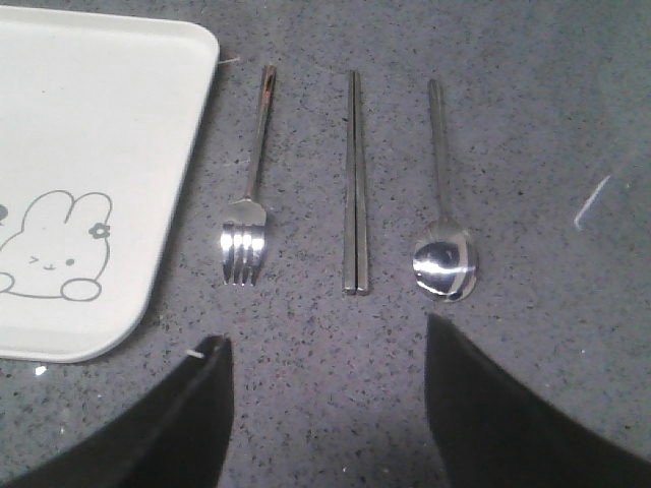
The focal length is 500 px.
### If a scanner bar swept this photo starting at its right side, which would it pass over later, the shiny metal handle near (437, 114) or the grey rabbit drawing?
The grey rabbit drawing.

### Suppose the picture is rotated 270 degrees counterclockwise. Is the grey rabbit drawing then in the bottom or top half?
Top.

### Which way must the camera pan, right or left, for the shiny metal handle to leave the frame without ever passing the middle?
Left.

